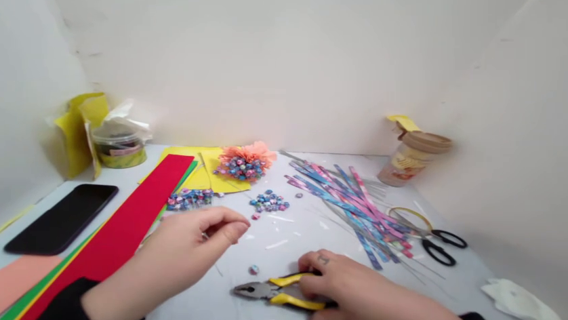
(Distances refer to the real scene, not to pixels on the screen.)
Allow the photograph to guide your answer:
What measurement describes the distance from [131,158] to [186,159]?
11.8cm

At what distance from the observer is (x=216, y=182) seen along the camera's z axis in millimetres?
456

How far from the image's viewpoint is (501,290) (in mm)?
368

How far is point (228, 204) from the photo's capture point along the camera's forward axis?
1.360ft

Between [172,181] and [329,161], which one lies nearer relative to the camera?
[172,181]

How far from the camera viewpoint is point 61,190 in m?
0.360

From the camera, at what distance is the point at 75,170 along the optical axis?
0.386 metres

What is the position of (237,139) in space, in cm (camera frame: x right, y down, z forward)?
(-15.2, -8.9, 66.9)

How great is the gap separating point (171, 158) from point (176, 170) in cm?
5.6

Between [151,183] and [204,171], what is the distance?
0.116 metres

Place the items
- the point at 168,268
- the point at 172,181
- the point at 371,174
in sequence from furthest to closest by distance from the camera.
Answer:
1. the point at 371,174
2. the point at 172,181
3. the point at 168,268

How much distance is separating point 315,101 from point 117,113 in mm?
819

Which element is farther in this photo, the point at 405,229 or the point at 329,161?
the point at 329,161

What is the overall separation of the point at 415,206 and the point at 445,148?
17.7cm

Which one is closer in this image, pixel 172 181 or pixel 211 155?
pixel 172 181

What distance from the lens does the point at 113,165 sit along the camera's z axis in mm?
438

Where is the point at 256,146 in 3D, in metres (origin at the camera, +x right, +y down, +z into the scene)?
(-0.072, -0.045, 0.532)

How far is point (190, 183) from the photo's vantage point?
43.2 centimetres

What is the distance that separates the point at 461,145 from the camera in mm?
570

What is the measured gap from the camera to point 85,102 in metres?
0.361

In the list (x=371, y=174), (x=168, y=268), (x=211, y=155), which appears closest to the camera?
(x=168, y=268)

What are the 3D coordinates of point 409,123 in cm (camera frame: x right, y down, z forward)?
(29.5, -11.7, 54.8)

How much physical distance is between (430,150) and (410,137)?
0.052m
